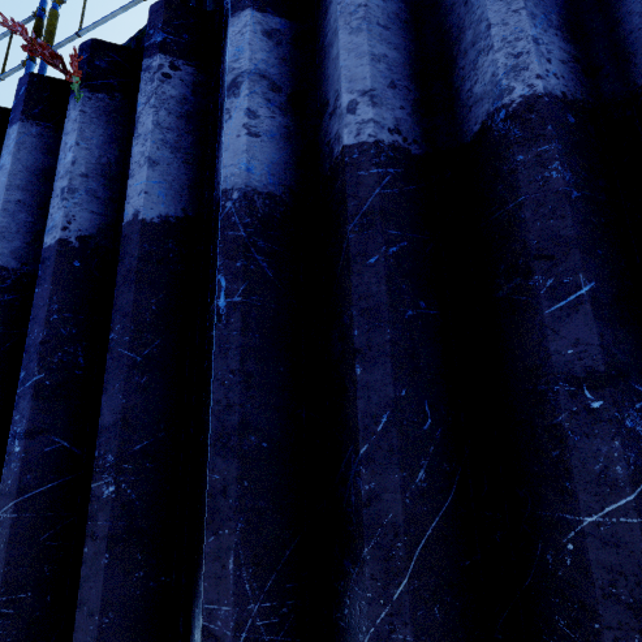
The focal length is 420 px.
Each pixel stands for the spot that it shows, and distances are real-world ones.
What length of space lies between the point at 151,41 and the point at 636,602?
2722 mm

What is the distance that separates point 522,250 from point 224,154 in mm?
1164

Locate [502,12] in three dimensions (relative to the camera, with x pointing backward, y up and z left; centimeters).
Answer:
(-129, 95, -56)

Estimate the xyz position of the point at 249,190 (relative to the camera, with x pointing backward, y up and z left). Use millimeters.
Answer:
(-1566, 474, 256)

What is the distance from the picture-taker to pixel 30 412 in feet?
5.69

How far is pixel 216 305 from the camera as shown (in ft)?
4.79

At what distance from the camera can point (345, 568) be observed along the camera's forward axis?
1.11 meters

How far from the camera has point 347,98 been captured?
147 cm

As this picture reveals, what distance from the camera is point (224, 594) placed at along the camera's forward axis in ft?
3.78

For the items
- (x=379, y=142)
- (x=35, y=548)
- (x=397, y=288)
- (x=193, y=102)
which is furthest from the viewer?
(x=193, y=102)

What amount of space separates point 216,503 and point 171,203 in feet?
4.04

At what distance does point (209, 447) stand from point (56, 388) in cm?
88

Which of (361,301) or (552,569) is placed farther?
(361,301)

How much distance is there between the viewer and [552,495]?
0.92 metres

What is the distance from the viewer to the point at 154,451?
1506mm

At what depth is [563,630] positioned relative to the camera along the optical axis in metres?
0.86

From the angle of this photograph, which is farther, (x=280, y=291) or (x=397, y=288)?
(x=280, y=291)

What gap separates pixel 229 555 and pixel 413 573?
53cm

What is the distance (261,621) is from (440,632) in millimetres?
500

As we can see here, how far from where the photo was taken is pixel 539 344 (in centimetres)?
100

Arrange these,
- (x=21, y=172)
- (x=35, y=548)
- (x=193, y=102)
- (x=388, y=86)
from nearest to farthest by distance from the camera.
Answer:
(x=388, y=86)
(x=35, y=548)
(x=193, y=102)
(x=21, y=172)

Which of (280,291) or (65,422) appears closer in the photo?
(280,291)

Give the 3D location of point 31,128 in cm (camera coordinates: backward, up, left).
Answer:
(-246, 106, 159)
